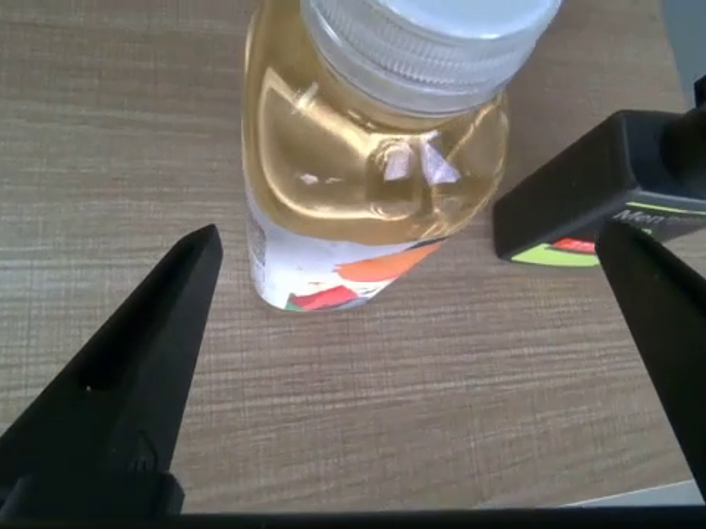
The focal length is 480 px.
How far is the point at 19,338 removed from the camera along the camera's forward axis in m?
0.21

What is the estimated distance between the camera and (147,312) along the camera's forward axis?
0.09 meters

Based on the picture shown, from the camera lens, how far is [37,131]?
228 mm

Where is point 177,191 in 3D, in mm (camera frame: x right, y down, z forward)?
(-85, -35, 235)

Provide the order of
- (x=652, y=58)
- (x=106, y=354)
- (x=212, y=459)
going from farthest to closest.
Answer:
1. (x=652, y=58)
2. (x=212, y=459)
3. (x=106, y=354)

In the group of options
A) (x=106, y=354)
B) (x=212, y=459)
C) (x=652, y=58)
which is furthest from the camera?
(x=652, y=58)

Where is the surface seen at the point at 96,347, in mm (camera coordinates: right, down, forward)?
(-43, 14, 82)

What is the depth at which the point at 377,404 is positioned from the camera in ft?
0.75

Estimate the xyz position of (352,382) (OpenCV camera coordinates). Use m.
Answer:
(0.000, 0.057, 0.230)

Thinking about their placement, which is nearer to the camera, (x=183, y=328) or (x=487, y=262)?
(x=183, y=328)

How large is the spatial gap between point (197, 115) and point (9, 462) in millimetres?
210

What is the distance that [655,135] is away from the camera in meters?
0.17

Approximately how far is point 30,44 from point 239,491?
0.23 metres

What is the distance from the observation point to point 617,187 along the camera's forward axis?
17.0cm

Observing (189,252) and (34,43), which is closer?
(189,252)

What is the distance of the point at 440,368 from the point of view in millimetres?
240

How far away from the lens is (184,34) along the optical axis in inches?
9.96

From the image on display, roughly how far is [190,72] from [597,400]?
0.28 m

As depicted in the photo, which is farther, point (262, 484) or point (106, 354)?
point (262, 484)

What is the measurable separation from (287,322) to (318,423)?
49 millimetres

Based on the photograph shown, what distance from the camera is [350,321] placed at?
0.24 m

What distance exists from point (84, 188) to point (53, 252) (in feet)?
0.11

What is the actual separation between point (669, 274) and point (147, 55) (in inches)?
9.93
